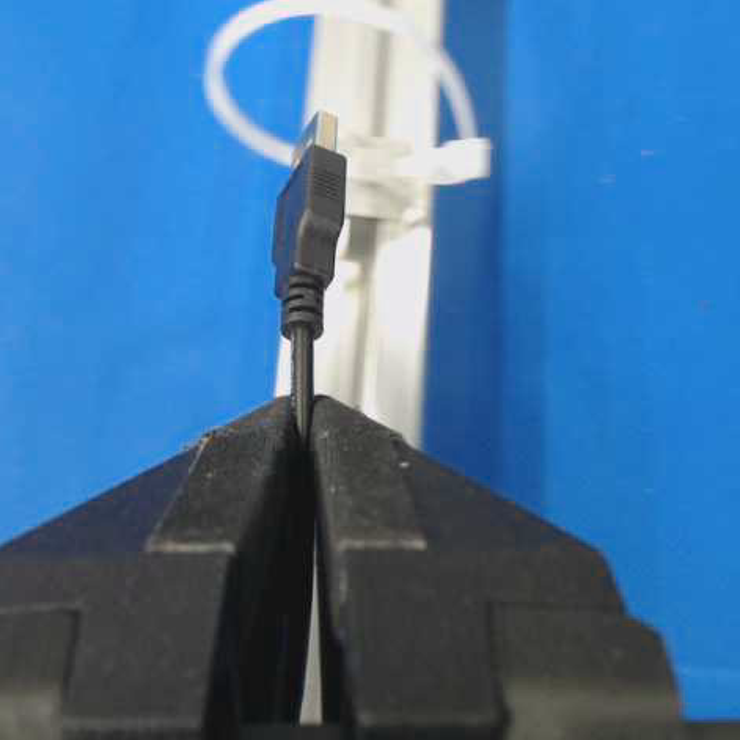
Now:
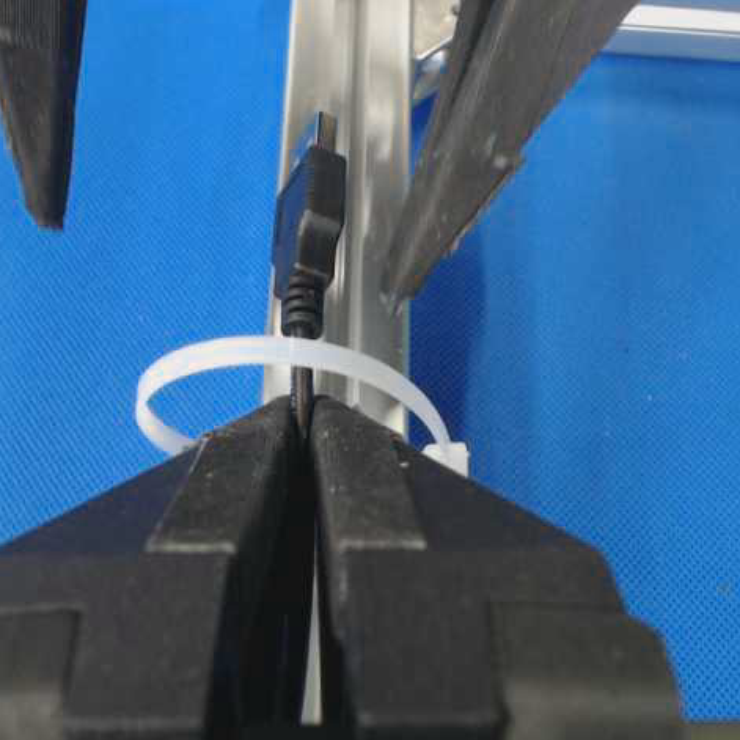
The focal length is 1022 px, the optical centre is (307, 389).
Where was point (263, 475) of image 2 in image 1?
on the gripper
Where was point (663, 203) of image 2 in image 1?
out of view
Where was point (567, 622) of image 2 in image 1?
on the gripper
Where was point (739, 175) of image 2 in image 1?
out of view
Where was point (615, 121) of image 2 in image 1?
out of view
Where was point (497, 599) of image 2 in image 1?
on the gripper
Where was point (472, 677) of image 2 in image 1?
on the gripper
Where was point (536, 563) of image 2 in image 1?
on the gripper
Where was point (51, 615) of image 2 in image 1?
on the gripper
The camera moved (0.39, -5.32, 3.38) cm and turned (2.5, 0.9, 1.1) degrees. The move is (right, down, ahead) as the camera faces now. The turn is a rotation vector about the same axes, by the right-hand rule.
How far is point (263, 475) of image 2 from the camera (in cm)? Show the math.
Same point in image 1: it moves with the camera, so can't triangulate
Depth ≈ 11.5 cm
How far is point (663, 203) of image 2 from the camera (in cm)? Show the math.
Same point in image 1: out of view, so can't triangulate
Depth ≈ 25.7 cm
